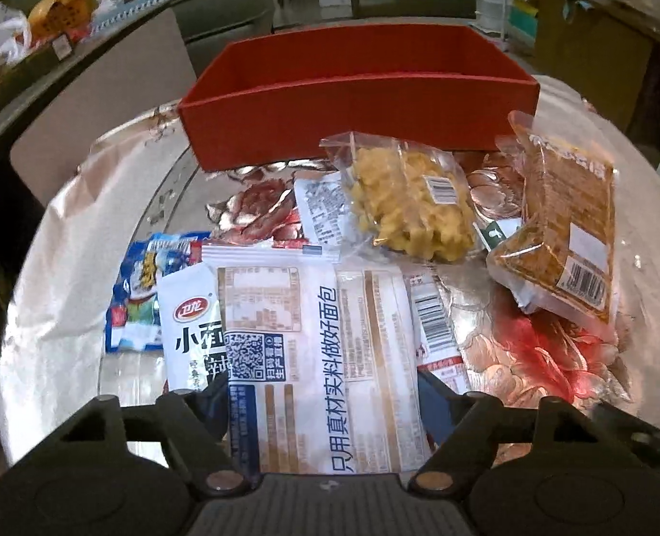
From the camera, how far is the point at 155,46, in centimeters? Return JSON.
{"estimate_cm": 50.6}
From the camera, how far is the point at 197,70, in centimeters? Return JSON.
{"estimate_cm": 78.0}
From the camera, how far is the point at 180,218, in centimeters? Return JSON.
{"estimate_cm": 25.5}
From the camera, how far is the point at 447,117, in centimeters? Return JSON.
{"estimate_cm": 24.2}
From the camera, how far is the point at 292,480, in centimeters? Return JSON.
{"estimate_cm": 5.8}
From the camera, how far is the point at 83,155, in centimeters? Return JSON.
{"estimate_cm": 33.3}
